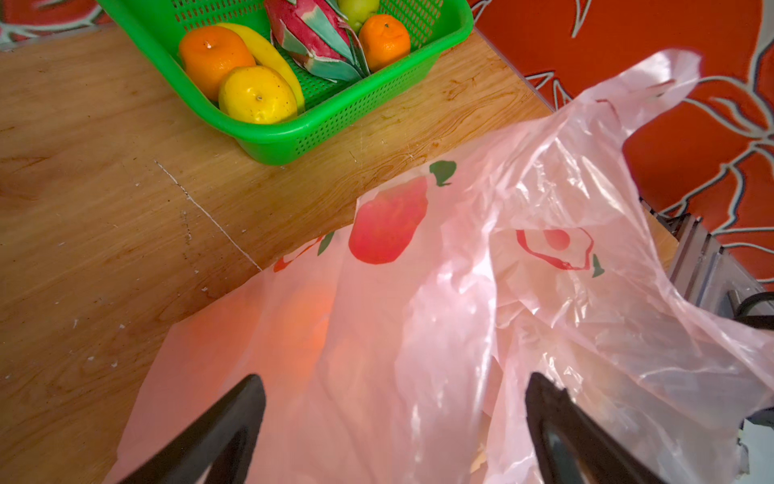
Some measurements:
- end effector approach distance the smooth round yellow fruit near (256, 98) (cm): 22.8
- gripper aim correction toward the smooth round yellow fruit near (256, 98) (cm; count right and up as positive): (-12.9, 8.0)
- side offset from the fingertips to the orange near (213, 51) (cm; use signs: + is right): -18.6
- camera range to the orange near (213, 51) (cm): 28.5
